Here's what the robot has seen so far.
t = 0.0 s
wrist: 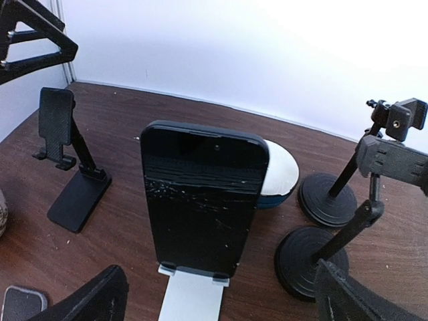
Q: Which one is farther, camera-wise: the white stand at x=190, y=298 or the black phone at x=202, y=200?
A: The white stand.
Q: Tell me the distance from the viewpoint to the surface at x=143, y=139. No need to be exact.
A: 119 millimetres.
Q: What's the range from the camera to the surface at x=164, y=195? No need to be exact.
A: 139 millimetres.
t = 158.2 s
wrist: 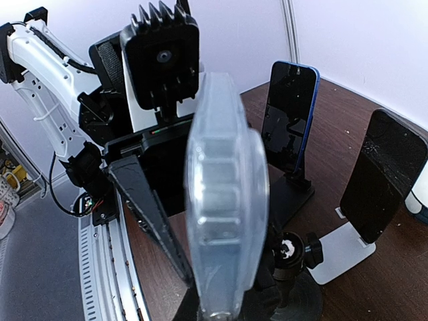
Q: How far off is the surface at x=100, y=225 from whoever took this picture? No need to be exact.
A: 440 millimetres.
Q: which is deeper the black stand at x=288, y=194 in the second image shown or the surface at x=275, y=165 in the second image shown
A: The black stand at x=288, y=194 in the second image shown.
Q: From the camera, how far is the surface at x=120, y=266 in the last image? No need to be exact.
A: 361 millimetres.
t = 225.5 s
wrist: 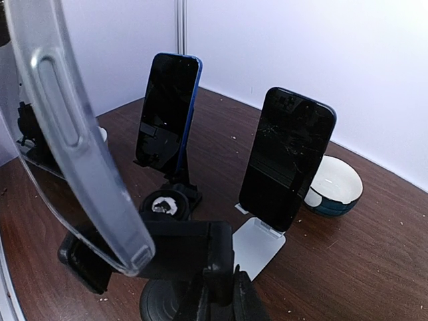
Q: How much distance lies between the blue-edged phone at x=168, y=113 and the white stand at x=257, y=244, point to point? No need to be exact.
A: 212 millimetres.
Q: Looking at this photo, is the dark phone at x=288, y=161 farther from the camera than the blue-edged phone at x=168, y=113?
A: No.
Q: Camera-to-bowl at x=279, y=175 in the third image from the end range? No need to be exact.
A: 326 millimetres.
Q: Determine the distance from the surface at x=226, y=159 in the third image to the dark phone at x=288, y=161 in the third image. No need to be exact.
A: 256 millimetres.
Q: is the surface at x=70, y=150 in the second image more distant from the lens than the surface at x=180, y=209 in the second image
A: Yes.
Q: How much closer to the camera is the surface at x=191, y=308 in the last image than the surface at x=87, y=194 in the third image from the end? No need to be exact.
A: 254 millimetres.
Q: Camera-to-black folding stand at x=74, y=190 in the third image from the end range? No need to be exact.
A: 317 millimetres.
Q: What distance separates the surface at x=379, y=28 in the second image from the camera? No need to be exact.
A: 414 millimetres.
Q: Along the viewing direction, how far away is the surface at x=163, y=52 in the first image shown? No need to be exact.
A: 514 millimetres.
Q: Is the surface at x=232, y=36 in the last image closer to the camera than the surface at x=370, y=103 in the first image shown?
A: No.
